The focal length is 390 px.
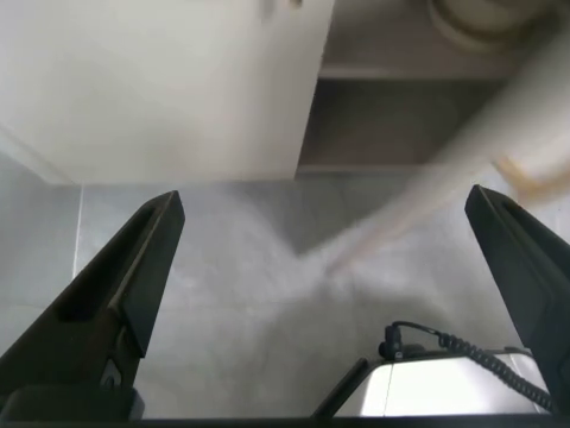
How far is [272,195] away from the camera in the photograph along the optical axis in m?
0.82

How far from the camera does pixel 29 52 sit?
1.129ft

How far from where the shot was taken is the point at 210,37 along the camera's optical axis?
344 mm

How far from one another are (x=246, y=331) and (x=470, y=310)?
457 mm

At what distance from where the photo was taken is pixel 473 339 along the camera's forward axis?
757 millimetres

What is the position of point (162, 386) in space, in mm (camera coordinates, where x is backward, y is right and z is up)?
(-704, -225, -316)

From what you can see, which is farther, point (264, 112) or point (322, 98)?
point (322, 98)

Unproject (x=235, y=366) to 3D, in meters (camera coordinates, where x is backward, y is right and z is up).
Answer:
(-0.719, -0.092, -0.286)

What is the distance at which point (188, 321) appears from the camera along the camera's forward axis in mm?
737

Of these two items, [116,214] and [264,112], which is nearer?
[264,112]

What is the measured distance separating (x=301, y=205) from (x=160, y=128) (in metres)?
0.38

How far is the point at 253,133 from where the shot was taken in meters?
0.53

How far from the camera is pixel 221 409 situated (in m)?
0.70

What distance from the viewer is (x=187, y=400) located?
70.0 centimetres

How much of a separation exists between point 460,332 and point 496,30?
568 mm

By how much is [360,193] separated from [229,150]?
35.5cm

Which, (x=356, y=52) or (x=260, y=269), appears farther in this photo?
(x=260, y=269)
